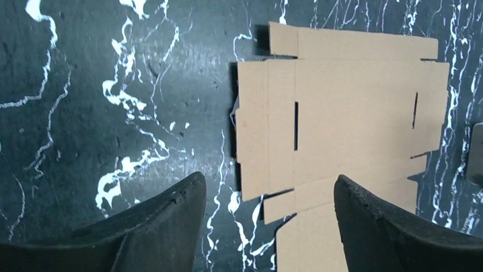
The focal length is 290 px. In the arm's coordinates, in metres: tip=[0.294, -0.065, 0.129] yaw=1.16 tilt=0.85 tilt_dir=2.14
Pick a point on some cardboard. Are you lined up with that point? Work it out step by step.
Cardboard: pixel (331, 102)
Where the gripper would land if it went straight down: (197, 137)
Offset right in the image ≈ 0.145 m
Offset up in the image ≈ 0.025 m
Image right, in the arm's axes = (cos(yaw), sin(yaw)) = (cos(1.16), sin(1.16)) = (0.399, 0.917)
Image up, in the arm's axes = (-sin(yaw), cos(yaw)) = (-0.917, 0.399)
Move = offset right × image right + offset up × image up = 0.145 × (0.399, 0.917) + 0.025 × (-0.917, 0.399) = (0.035, 0.143) m
New position = tip + move = (0.294, -0.065) + (0.035, 0.143) = (0.329, 0.078) m
Length of the move = √(0.035² + 0.143²) = 0.147 m
Lined up (within 0.02 m)? 0.147 ≥ 0.02, so no
